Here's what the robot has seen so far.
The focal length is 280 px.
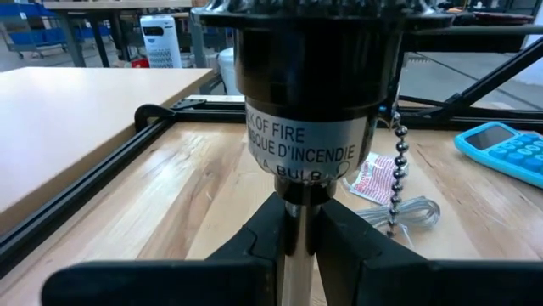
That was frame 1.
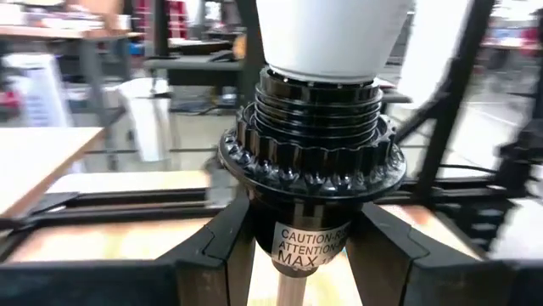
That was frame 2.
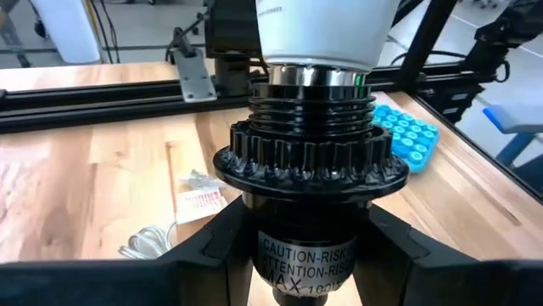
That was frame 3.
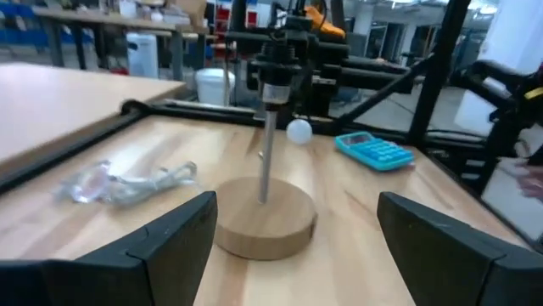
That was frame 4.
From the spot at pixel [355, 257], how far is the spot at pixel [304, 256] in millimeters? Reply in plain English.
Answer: Close to 63 millimeters.
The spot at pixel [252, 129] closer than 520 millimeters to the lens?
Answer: No.
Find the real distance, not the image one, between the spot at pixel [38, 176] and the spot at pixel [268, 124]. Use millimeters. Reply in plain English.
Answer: The distance is about 373 millimeters.
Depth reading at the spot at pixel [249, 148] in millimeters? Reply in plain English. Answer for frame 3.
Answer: The depth is 73 millimeters.
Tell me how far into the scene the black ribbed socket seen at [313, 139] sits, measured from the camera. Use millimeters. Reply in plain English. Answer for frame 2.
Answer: About 73 millimeters from the camera.
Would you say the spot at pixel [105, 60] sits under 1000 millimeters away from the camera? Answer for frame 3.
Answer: No.
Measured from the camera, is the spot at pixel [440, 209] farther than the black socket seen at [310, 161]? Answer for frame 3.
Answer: Yes.
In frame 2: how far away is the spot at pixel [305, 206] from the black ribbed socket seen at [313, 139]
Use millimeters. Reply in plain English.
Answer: Straight line: 19 millimeters.
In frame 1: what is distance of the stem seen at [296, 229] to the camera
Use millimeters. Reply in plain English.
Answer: The camera is 89 millimeters from the stem seen at [296, 229].
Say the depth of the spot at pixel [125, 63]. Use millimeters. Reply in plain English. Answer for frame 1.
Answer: 2911 millimeters or so.
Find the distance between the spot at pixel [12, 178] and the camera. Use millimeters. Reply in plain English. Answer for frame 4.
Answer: Roughly 381 millimeters.
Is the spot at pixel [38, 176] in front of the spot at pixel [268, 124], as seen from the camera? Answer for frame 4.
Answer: No.
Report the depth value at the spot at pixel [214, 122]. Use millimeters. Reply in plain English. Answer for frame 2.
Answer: Depth: 3194 millimeters.
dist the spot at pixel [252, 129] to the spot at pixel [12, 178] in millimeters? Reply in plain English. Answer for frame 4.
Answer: 473 millimeters
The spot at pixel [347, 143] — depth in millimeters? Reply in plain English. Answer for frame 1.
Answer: Estimated at 72 millimeters.
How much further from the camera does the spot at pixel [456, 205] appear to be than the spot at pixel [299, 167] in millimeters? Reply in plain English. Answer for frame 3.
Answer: The gap is 298 millimeters.
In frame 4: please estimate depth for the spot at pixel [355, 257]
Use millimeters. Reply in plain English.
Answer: Estimated at 332 millimeters.
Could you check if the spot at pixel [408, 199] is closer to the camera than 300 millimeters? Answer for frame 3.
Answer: No.
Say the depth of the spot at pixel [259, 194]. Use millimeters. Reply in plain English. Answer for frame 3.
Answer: 67 millimeters.
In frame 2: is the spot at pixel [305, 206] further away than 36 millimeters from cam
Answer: Yes.
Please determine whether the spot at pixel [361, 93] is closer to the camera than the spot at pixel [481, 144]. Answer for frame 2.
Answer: Yes.
